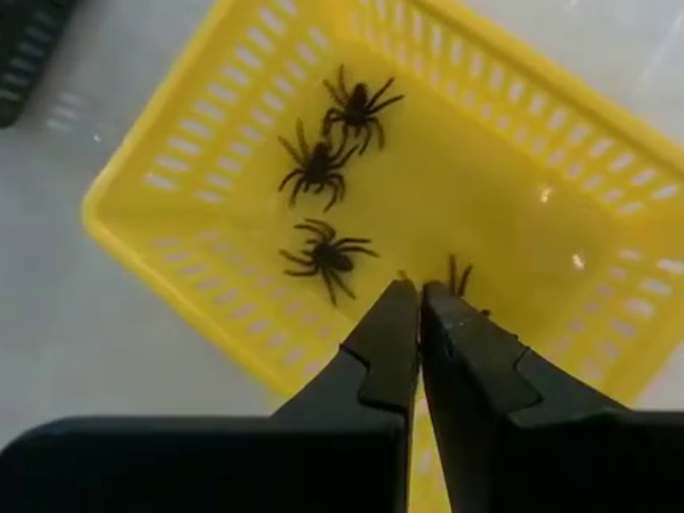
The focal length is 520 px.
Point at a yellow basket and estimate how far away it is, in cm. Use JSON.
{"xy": [524, 180], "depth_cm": 18.0}
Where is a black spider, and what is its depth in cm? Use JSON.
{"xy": [326, 259], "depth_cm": 19.2}
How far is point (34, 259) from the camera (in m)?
0.223
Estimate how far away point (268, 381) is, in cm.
14.1
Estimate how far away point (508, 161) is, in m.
0.181
